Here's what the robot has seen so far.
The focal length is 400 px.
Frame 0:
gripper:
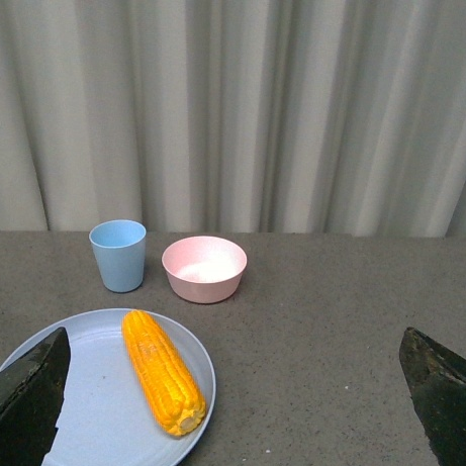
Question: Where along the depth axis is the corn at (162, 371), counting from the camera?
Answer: 385 mm

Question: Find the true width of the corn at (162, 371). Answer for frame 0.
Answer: 47 mm

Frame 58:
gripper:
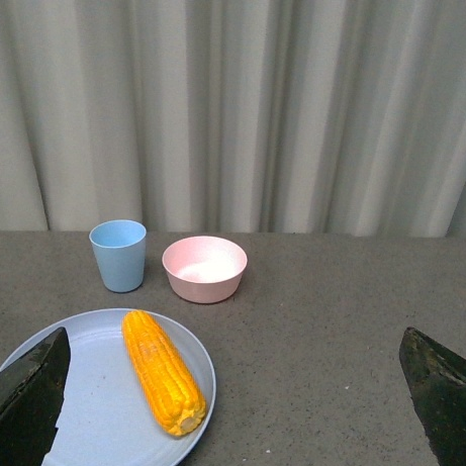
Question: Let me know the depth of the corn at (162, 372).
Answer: 384 mm

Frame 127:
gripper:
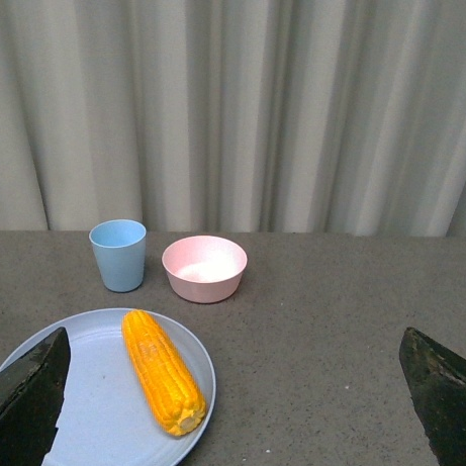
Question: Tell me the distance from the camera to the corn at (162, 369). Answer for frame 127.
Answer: 387 mm

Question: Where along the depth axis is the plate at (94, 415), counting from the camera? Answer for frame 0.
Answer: 397 mm

